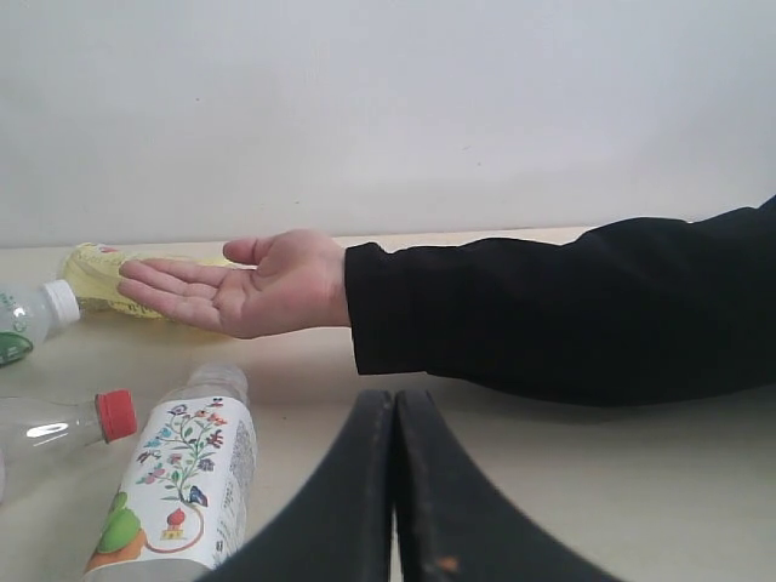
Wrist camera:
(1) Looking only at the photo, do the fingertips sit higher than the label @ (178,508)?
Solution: Yes.
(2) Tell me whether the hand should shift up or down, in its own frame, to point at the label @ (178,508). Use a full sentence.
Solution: For pointing at the label @ (178,508), the required vertical shift in the gripper's own frame is down.
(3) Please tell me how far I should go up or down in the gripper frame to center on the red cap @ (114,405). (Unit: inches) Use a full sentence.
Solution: The up/down move of the end effector in its own frame that lines it up with the red cap @ (114,405) is 5.8 in down.
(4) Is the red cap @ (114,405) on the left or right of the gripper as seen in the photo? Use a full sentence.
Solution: Compared with the jaws, the red cap @ (114,405) is off to the left.
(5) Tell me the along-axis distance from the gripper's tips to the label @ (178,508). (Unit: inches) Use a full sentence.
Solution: The fingertips would draw level with the label @ (178,508) after a forward move of 4.7 in.
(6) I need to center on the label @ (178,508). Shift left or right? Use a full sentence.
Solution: With respect to the fingers, the label @ (178,508) is located on the left.
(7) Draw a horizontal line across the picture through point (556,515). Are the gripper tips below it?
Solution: No.
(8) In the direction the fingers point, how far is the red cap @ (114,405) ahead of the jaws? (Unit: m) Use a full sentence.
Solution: The along-axis distance from the fingertips to the red cap @ (114,405) works out to 0.237 m.
